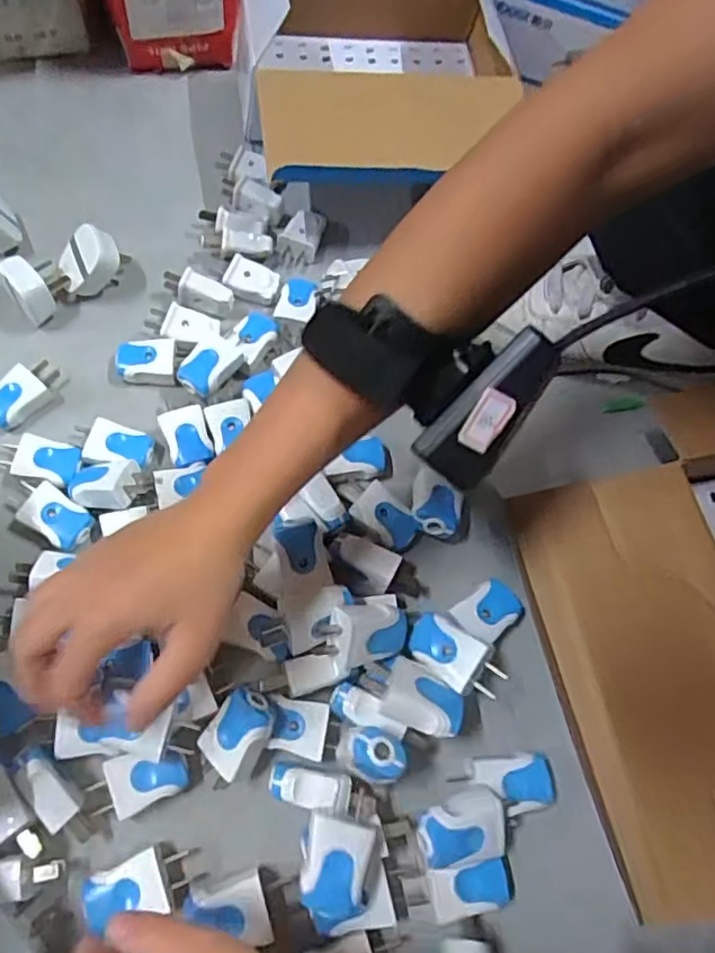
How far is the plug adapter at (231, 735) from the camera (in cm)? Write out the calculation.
Opposite edges: (265, 697), (213, 770)
Physical size ~ 5.0 cm
Size in the image = sqrt((265 - 213)**2 + (770 - 697)**2) = 90 px
Focal length ~ 640 px
Distance = focal length * physical size / size in the image = 640 * 5.0 / 90 = 35.6 cm
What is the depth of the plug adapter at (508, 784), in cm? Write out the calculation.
Opposite edges: (458, 779), (551, 767)
Physical size ~ 5.4 cm
Size in the image = sqrt((551 - 458)**2 + (779 - 767)**2) = 94 px
Distance = focal length * physical size / size in the image = 640 * 5.4 / 94 = 36.8 cm
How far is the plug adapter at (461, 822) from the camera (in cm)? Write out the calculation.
Opposite edges: (416, 829), (507, 829)
Physical size ~ 4.9 cm
Size in the image = 507 - 416 = 91 px
Distance = focal length * physical size / size in the image = 640 * 4.9 / 91 = 34.5 cm
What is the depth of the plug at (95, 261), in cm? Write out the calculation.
Opposite edges: (87, 222), (87, 300)
Physical size ~ 6.1 cm
Size in the image = 300 - 222 = 78 px
Distance = focal length * physical size / size in the image = 640 * 6.1 / 78 = 50.1 cm
